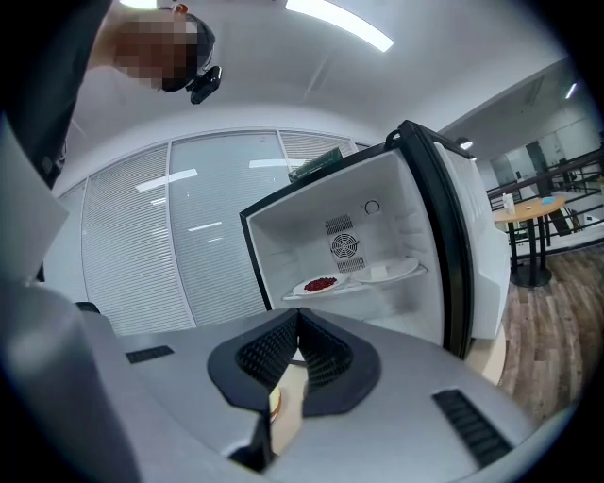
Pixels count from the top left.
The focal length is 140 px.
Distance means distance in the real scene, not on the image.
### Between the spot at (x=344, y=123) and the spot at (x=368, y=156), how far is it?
2.322 m.

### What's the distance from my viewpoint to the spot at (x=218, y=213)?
1.030 m.

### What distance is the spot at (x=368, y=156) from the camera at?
0.228 m.

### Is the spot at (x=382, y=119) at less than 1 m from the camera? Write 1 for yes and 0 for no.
0

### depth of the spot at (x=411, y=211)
0.234 m.

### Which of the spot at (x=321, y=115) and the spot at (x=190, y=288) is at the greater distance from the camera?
The spot at (x=321, y=115).

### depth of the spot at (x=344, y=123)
1.767 m.

